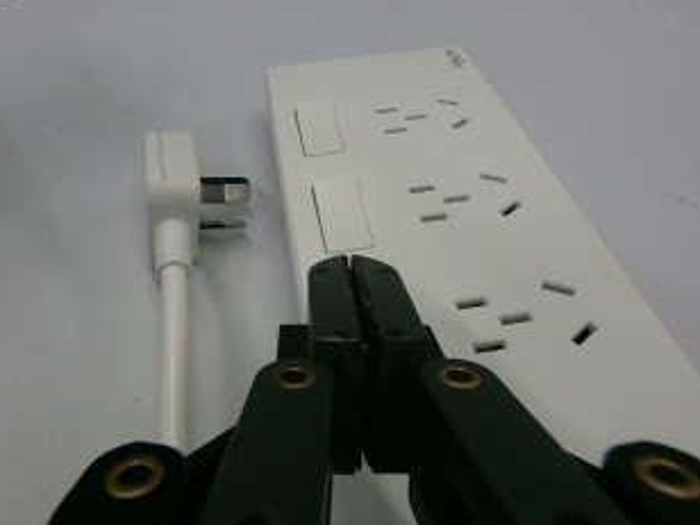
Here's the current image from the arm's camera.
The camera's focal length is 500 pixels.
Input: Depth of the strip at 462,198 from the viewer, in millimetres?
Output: 152 mm
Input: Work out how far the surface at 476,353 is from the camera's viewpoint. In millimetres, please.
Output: 118 mm
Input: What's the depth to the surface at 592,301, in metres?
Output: 0.128 m
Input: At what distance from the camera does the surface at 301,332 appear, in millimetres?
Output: 86 mm
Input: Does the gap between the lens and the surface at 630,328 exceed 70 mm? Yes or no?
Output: yes
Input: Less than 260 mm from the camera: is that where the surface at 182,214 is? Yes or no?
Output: yes
